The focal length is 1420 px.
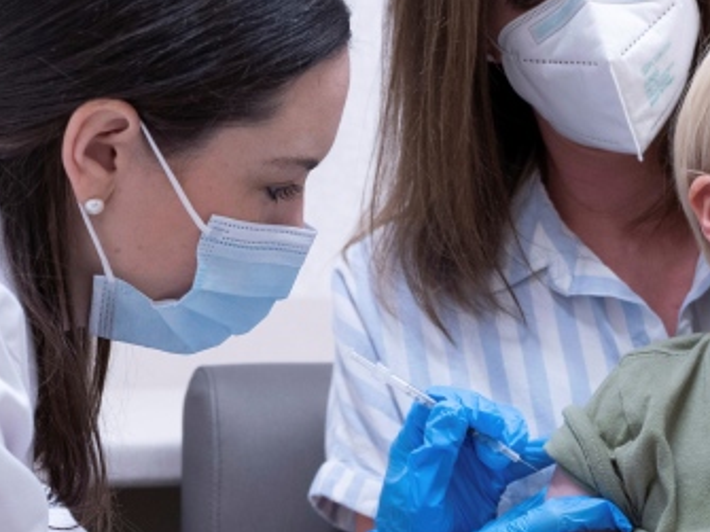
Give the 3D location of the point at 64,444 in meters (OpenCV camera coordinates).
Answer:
(-0.26, 0.16, 1.27)

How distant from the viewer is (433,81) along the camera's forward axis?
1.42 metres

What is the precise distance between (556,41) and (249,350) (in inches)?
38.9

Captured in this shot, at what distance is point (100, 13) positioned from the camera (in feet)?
3.68

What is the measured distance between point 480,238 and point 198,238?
33cm

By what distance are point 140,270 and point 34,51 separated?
21cm

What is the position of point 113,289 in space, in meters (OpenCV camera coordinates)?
(-0.21, 0.02, 1.24)

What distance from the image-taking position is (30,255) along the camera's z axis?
1.21 m

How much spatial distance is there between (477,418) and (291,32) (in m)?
0.37

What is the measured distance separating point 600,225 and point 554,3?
25cm

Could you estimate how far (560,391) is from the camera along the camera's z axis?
4.57ft

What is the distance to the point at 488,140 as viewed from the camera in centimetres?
147

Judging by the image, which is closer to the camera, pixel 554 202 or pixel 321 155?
pixel 321 155

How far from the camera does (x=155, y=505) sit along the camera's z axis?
2.28 meters

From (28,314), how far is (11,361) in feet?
0.51

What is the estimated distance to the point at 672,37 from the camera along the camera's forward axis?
54.3 inches

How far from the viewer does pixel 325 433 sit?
1.49 meters

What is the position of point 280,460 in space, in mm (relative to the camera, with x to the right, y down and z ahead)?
(-78, 206, 1495)

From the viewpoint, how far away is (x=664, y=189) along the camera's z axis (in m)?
1.50
